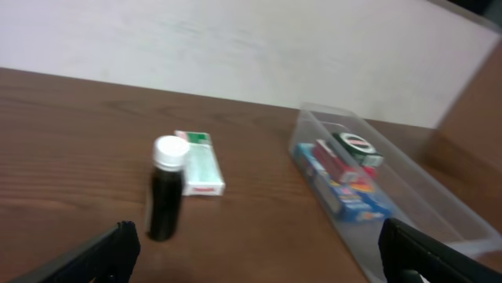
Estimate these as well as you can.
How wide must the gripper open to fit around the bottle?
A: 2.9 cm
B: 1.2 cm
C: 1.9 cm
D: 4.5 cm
A
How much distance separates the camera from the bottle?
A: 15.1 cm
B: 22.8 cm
B
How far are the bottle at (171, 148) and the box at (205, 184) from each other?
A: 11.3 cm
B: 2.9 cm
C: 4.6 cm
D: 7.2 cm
A
